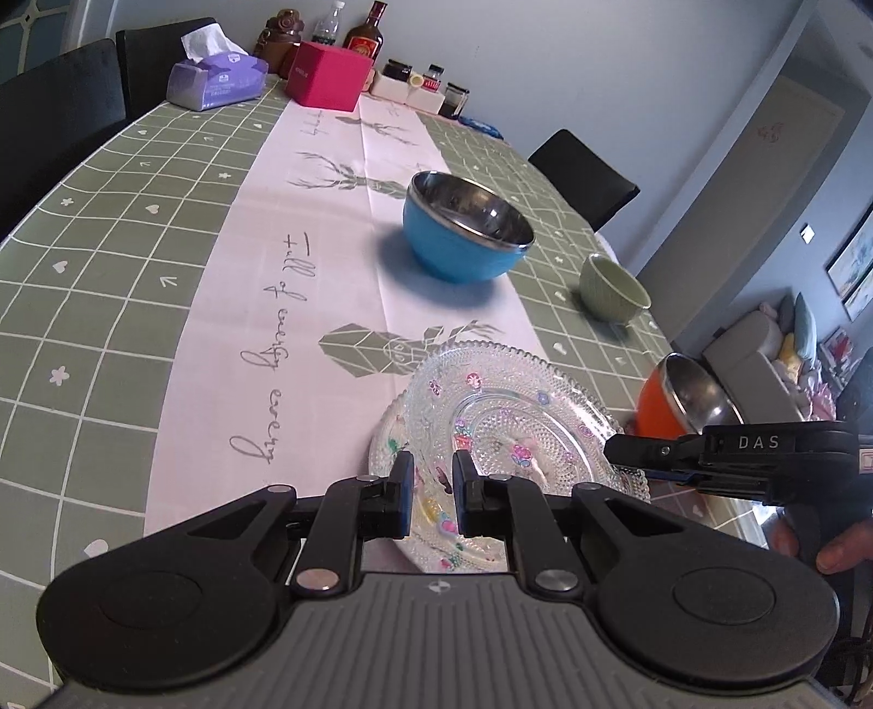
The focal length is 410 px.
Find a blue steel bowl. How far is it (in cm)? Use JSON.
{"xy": [465, 235], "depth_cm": 31.3}
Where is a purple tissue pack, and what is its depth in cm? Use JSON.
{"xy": [228, 77], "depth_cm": 45.1}
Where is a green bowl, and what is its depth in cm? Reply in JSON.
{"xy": [614, 296], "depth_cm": 42.4}
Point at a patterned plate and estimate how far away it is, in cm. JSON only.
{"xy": [498, 402], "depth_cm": 21.2}
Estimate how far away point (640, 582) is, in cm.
5.4
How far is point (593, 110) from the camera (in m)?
1.057
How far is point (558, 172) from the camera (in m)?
0.898
